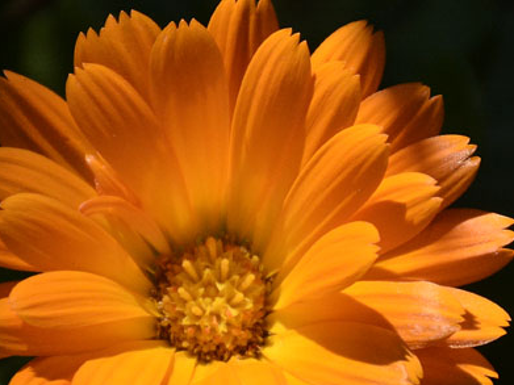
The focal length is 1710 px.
Can you see whether the spot at (x=65, y=317) or the flower disc florets at (x=213, y=300) is farther from the camera?
Answer:
the flower disc florets at (x=213, y=300)
Tell me the distance from the viewpoint to the flower petal at (x=267, y=134).
Answer:
7.8 inches
quick q: the spot at (x=128, y=66) under 10 inches from the cam?
Answer:
yes
